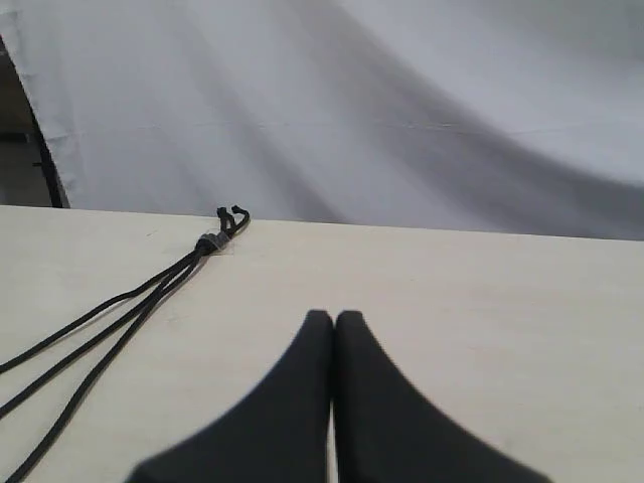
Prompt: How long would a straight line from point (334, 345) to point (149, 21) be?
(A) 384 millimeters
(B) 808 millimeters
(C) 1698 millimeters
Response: B

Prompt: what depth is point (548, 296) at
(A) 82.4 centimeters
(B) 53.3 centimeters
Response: B

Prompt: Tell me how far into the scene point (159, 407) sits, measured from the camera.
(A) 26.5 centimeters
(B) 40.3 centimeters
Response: B

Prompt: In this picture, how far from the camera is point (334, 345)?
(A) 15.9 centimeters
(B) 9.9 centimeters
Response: B

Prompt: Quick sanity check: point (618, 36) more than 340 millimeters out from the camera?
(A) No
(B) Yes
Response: B

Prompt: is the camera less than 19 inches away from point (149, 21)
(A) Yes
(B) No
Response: B

